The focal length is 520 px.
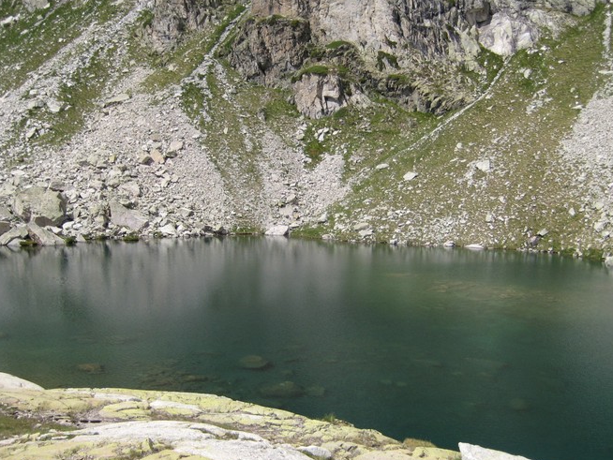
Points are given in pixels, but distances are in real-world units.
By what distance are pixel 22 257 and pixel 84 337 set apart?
120ft

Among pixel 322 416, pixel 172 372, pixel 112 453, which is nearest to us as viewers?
pixel 112 453

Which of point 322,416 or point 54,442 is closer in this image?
point 54,442

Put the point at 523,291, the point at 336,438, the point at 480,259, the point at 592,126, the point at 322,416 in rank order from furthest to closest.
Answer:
the point at 592,126
the point at 480,259
the point at 523,291
the point at 322,416
the point at 336,438

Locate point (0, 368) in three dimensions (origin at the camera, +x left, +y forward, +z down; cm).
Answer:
(1779, 3066, 809)

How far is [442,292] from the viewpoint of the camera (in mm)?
49448

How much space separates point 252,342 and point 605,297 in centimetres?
3316

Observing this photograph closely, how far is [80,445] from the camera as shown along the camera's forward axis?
1562 cm

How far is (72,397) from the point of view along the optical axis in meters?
22.8

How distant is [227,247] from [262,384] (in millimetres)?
47386

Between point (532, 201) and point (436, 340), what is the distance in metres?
44.9

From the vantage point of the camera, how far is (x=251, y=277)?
182ft

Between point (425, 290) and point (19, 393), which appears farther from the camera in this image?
point (425, 290)

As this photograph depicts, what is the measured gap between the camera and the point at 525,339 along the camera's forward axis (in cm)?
3623

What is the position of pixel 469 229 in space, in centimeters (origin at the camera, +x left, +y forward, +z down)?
(-2365, 7449, -11)

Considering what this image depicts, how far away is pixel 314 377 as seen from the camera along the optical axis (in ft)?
97.7

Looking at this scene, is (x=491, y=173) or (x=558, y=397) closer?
(x=558, y=397)

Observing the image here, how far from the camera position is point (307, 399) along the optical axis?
26883 millimetres

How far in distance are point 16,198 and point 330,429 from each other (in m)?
73.1

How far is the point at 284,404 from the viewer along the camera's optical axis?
2632 cm

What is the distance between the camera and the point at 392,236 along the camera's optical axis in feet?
255

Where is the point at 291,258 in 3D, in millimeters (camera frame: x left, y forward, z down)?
(1844, 66859, 3656)

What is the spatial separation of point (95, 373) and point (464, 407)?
20.7 meters
